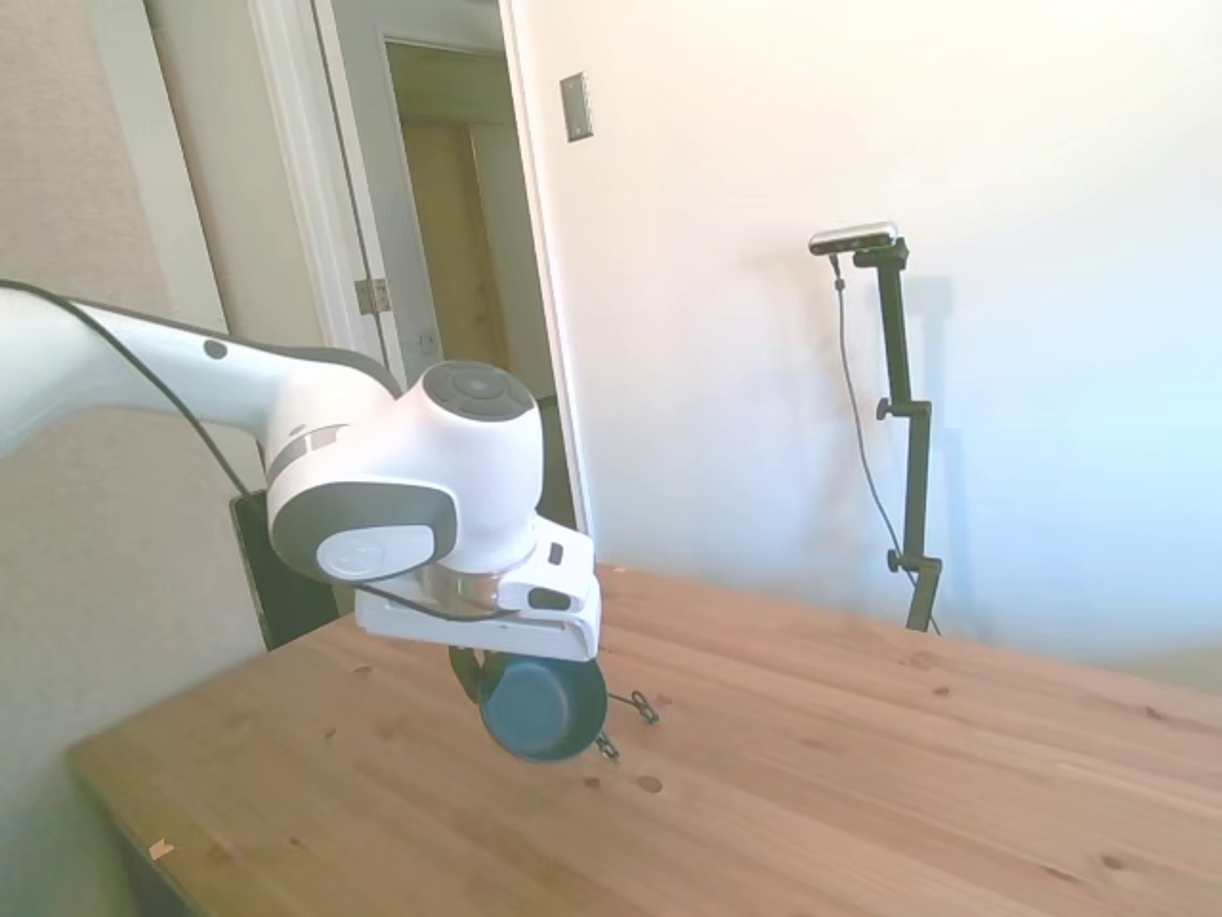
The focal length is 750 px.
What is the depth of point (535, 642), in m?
0.611
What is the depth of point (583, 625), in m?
0.584
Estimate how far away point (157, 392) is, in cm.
47.2
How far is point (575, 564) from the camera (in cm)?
57.0
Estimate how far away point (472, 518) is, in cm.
49.3
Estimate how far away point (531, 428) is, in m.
0.482
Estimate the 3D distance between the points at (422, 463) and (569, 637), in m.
0.218
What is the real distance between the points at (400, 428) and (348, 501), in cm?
5.3
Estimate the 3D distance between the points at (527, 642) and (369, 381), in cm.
24.3
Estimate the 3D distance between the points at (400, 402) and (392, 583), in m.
0.176
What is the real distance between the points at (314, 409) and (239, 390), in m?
0.057
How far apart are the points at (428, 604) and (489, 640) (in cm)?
5.9
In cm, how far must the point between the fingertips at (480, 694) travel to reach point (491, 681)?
4.3
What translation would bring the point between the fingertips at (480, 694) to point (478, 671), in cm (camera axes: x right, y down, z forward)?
0.4, -3.0, -3.1
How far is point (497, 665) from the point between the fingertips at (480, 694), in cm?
6.6
